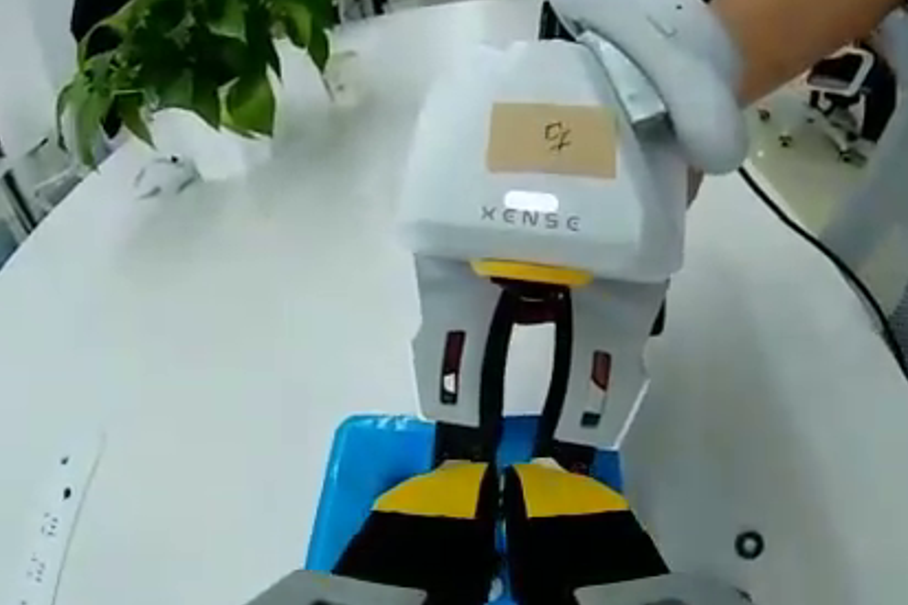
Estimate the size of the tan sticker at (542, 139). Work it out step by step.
True size ~ 2.6 cm
Endpoints: (489, 137), (615, 142)
Size in pixels = sqrt((615 - 489)**2 + (142 - 137)**2) = 126 px
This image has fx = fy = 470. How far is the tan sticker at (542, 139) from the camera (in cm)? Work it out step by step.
Depth = focal length * true size / size in pixels = 470 * 2.6 / 126 = 9.7 cm
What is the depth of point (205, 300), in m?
0.35
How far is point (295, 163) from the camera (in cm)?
53.9
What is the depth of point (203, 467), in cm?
22.5
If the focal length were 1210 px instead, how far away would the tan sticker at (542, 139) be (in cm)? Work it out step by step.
Depth = focal length * true size / size in pixels = 1210 * 2.6 / 126 = 25.0 cm
